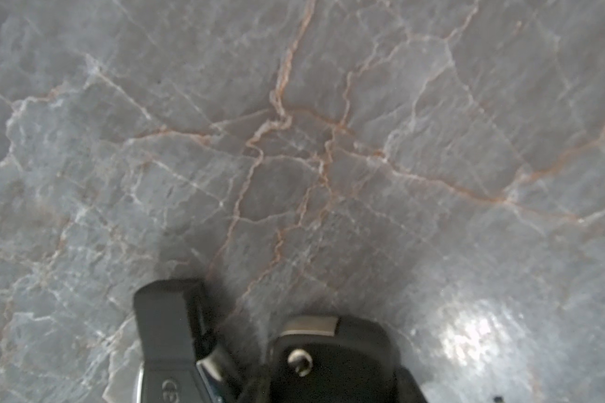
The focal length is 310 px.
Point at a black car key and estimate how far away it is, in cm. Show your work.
Position in the image: (188, 381)
Edge pixels: (138, 381), (240, 379)
Span in the image = √((240 − 138)² + (381 − 379)²) = 102 px
Real span ≈ 2.7 cm
Distance from the camera = focal length × real span ÷ span in the image = 310 × 2.7 ÷ 102 = 8.2 cm
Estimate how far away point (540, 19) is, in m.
0.077
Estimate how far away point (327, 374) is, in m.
0.081
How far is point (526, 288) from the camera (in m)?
0.088
